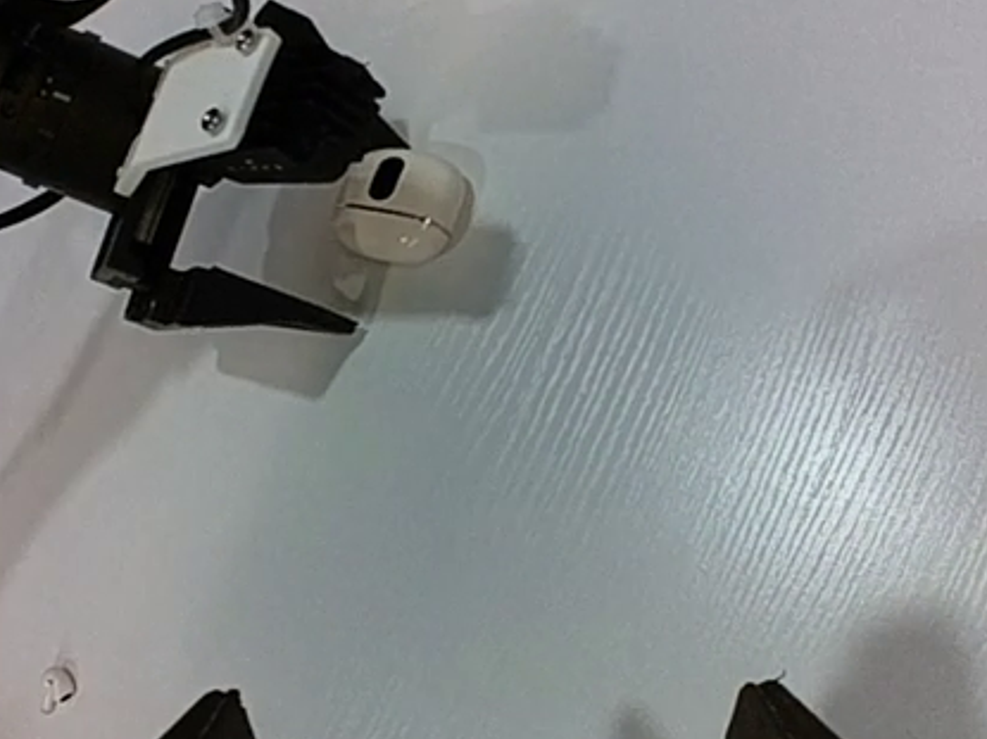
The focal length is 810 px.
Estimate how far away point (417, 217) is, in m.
0.302
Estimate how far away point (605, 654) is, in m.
0.241
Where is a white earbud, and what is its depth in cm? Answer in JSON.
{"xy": [407, 205], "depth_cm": 30.3}
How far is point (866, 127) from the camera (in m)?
0.254
